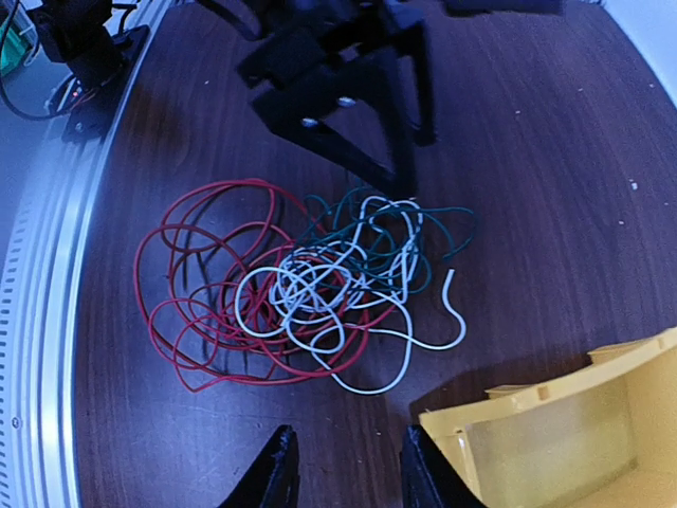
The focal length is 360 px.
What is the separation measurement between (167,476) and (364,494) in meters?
0.141

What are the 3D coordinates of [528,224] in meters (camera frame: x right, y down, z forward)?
(0.147, -0.021, 0.260)

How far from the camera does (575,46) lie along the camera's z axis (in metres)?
0.345

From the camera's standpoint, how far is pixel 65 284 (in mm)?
256

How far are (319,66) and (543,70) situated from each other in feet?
1.082

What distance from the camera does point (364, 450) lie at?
8.25 inches

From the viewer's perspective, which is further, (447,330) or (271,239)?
(271,239)

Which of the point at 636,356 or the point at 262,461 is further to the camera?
the point at 636,356

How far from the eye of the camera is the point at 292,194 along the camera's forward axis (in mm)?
276

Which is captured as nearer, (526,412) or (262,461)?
(262,461)

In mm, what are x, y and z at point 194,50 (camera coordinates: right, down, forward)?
(-177, -238, 353)

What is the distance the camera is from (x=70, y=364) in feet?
0.758

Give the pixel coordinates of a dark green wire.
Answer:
[450,211]

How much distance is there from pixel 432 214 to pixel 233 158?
171 millimetres

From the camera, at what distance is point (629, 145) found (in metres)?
0.288

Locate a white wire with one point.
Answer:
(302, 296)

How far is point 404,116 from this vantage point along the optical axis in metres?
0.145

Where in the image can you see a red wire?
(196,318)

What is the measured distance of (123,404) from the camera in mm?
221

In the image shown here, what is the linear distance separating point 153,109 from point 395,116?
0.980 ft
